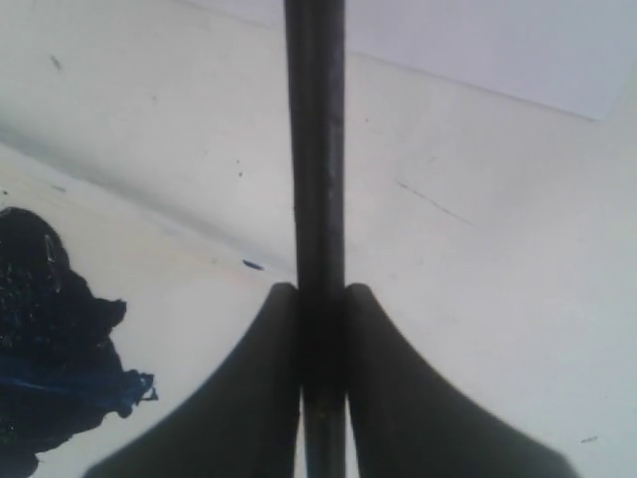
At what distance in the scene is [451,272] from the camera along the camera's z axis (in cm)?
16.9

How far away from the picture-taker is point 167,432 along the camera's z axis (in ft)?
0.212

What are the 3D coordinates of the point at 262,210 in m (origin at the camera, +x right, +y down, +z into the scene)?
(-0.017, -0.002, 0.155)

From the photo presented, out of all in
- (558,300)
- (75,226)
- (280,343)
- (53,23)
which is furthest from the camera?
(558,300)

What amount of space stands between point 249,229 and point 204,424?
0.095 m

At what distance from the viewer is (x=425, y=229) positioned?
162 millimetres

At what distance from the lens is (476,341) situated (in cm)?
18.2

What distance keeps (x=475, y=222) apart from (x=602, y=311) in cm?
6.4

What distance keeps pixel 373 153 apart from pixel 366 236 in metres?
0.028

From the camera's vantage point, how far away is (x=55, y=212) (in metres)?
0.151

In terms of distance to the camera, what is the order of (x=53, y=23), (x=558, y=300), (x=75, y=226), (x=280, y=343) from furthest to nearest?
1. (x=558, y=300)
2. (x=75, y=226)
3. (x=53, y=23)
4. (x=280, y=343)

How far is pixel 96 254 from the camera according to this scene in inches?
6.20

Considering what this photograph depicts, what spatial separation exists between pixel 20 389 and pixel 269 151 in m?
0.126

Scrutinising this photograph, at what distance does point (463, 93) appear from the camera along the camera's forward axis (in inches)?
5.68

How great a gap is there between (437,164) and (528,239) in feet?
0.142

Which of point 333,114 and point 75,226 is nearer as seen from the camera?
point 333,114

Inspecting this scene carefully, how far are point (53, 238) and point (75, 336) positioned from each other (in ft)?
0.122

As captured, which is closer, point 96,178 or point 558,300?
point 96,178

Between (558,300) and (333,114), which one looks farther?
(558,300)

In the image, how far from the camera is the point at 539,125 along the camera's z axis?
0.150m

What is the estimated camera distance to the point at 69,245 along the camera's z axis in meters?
0.156

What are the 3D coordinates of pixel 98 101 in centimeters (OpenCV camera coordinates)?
(-6.1, -3.3, 13.8)

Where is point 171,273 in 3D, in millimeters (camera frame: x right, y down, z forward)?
(-48, 18, 162)
